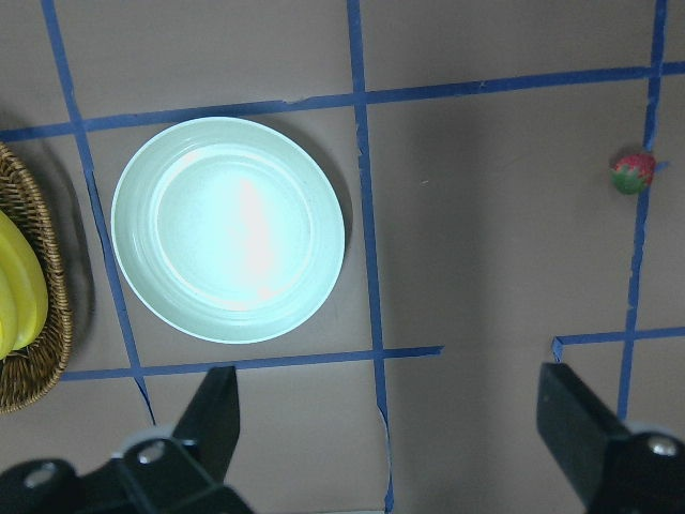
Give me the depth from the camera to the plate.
441mm
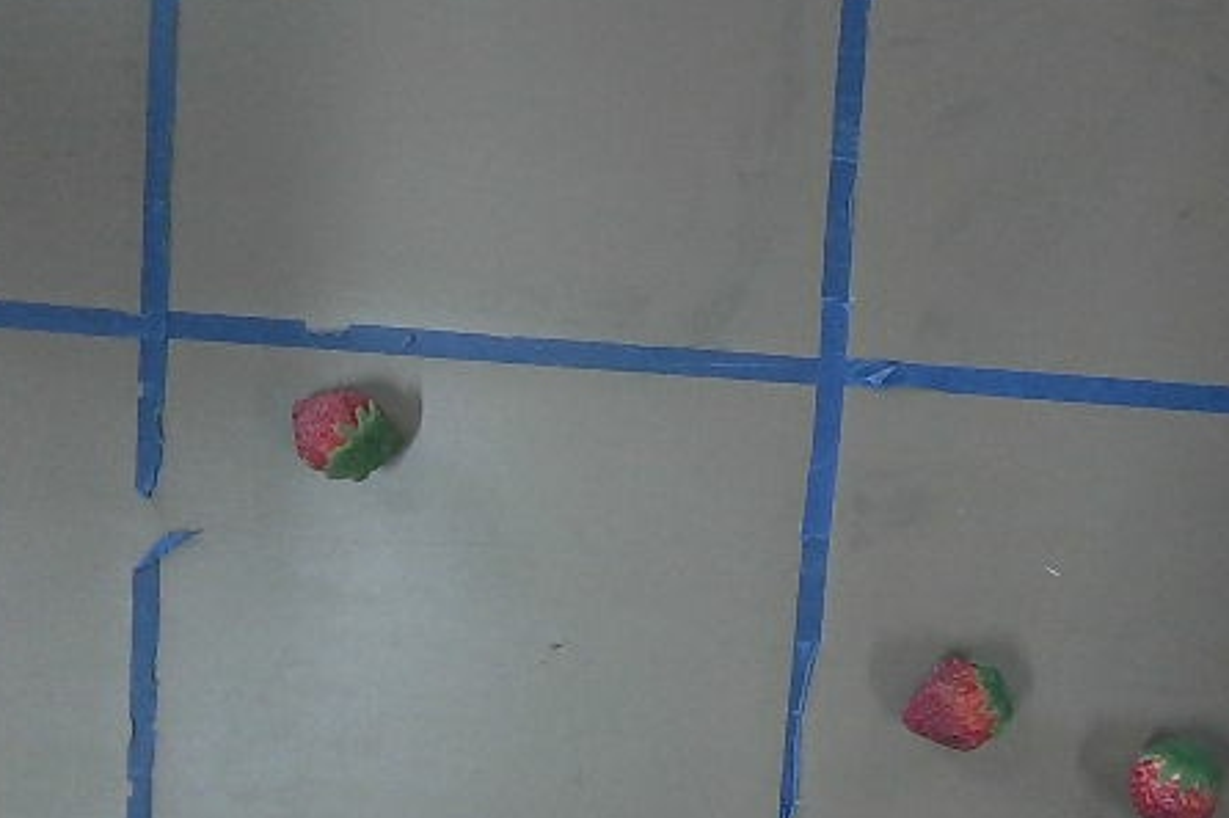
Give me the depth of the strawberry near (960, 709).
449mm
